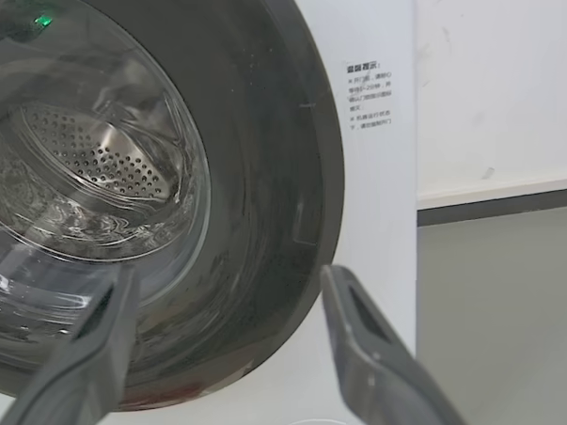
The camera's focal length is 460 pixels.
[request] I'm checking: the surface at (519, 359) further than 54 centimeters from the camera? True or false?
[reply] True
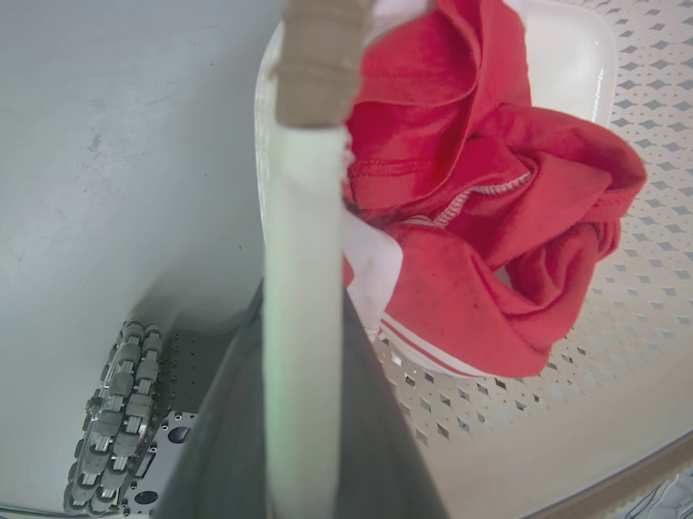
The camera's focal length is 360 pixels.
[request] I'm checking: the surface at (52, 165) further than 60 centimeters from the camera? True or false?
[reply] False
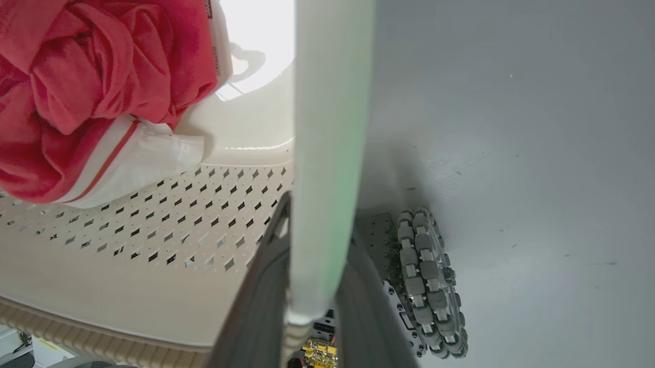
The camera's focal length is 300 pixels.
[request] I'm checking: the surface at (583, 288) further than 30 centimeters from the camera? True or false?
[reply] True
